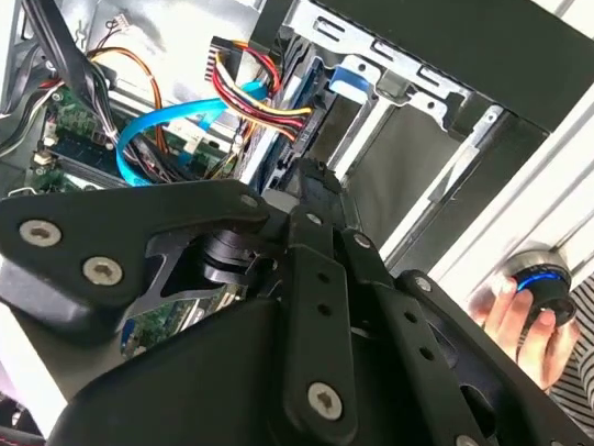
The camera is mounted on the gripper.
Which of the two, the surface at x=93, y=282 or the surface at x=164, y=197, is further from the camera? Reply in plain English. The surface at x=164, y=197 is further.
Which of the two, the surface at x=3, y=355 or the surface at x=586, y=203, is further from the camera? Reply in plain English. The surface at x=586, y=203 is further.
Which of the two, the surface at x=483, y=147 or the surface at x=494, y=260, is further from the camera? Reply in plain English. The surface at x=494, y=260 is further.
what depth is the surface at x=411, y=21 at
In cm, please. Reply in plain English. Around 15.9 cm.
Give me the direct distance from the surface at x=164, y=197 to the surface at x=586, y=203. In cm, please. Reply in plain English. Best guess: 43.9 cm.
Not the pixel distance, the real one: how far is the surface at x=93, y=282 from the surface at x=411, y=21? In cm, please. Reply in plain English. Estimated: 14.4 cm.
Roughly how far is the surface at x=3, y=355 from the surface at x=494, y=260 in the actual scene? In cm, please. Reply in plain English. I get 45.6 cm.
